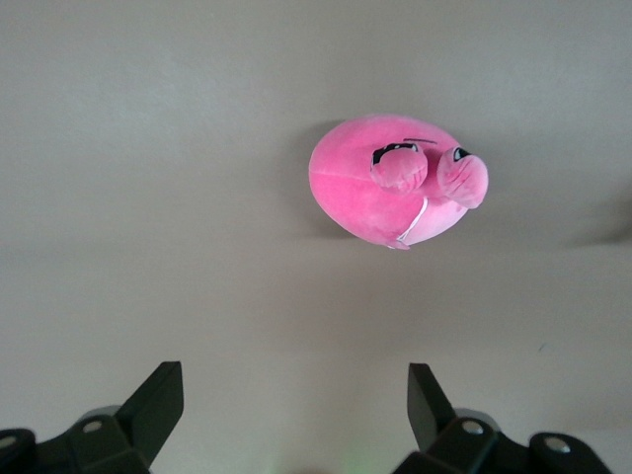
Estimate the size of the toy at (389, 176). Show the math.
Physical size ~ 17.0 cm
Edge pixels: (331, 130), (452, 225)
Apparent size = sqrt((452 - 331)**2 + (225 - 130)**2) = 154 px
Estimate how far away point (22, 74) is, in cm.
45.8
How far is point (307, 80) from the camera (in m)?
0.48
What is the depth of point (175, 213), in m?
0.52
